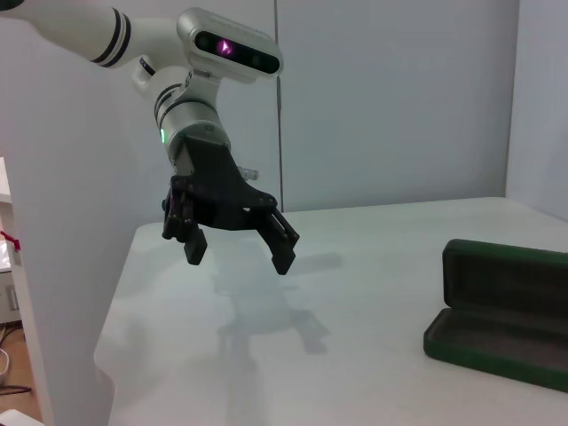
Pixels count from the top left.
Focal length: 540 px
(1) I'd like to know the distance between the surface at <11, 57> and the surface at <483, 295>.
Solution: 64.4 centimeters
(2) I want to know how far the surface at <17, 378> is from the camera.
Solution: 164.7 centimeters
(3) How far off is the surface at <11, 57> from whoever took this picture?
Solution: 70.6 centimeters
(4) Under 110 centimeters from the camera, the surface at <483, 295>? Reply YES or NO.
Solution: YES
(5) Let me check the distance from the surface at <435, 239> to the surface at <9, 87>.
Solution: 60.2 centimeters
